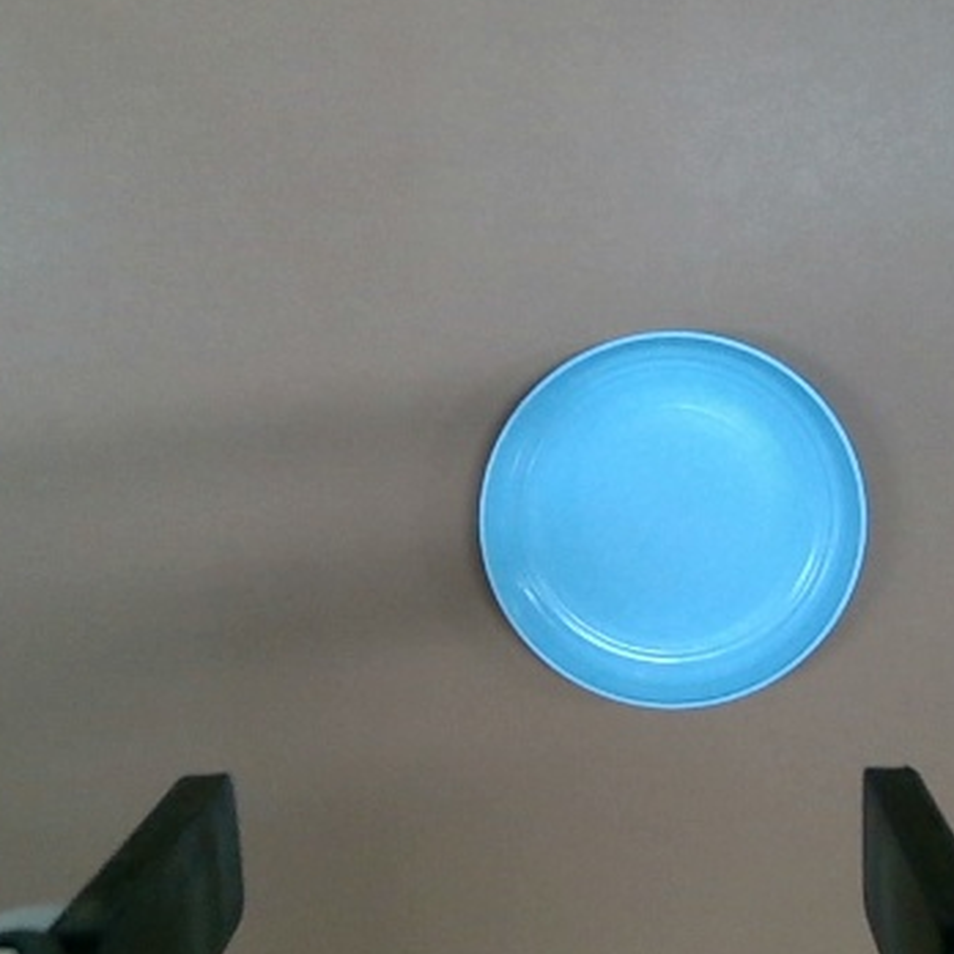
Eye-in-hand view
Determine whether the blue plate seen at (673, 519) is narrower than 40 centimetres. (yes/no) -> yes
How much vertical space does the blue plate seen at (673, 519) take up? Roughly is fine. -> 2 centimetres
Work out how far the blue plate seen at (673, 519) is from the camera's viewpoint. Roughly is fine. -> 56 centimetres
